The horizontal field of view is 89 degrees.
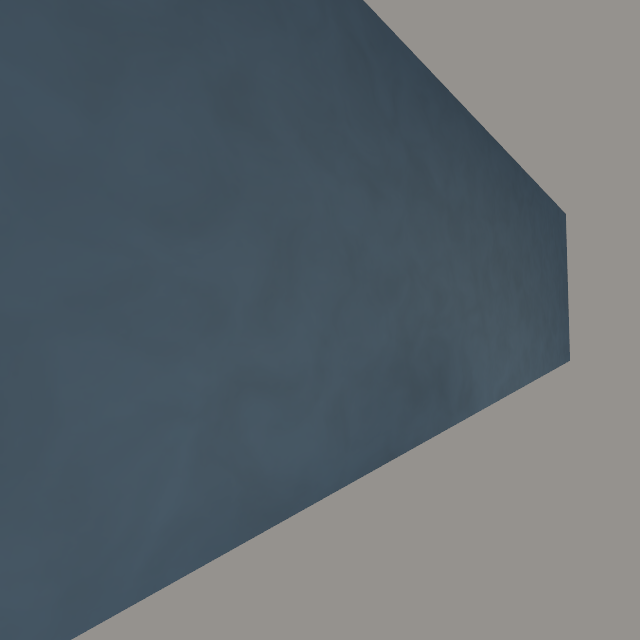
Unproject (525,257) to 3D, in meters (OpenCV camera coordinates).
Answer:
(2.577, -0.784, 4.062)

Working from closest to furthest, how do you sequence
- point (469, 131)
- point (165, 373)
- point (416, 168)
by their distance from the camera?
point (165, 373) → point (416, 168) → point (469, 131)

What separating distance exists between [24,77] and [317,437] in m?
1.583

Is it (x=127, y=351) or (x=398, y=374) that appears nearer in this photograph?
(x=127, y=351)

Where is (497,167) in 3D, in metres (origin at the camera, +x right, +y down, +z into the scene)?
(1.866, -1.603, 3.404)

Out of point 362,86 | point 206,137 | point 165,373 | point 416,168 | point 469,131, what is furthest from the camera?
point 469,131

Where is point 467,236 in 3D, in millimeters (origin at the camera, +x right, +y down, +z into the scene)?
(1287, -729, 2826)

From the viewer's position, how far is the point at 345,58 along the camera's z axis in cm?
174.5

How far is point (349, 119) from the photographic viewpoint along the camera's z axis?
1.758 m

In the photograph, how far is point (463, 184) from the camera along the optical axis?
278.9cm

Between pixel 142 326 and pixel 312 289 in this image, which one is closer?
pixel 142 326

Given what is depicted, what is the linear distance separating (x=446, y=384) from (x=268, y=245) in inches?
71.83

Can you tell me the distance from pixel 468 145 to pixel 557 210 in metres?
3.715

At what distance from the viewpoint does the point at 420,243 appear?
226.0 cm

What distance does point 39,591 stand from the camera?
2.790 feet

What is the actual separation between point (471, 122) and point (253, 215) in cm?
268.1

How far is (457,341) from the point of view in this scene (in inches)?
104.05

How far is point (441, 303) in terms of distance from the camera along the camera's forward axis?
2461 millimetres

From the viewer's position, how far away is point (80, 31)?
3.070ft

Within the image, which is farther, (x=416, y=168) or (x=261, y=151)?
(x=416, y=168)

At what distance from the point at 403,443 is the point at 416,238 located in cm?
136.2

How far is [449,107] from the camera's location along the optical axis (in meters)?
2.628

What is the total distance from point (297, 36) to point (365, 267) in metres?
1.134
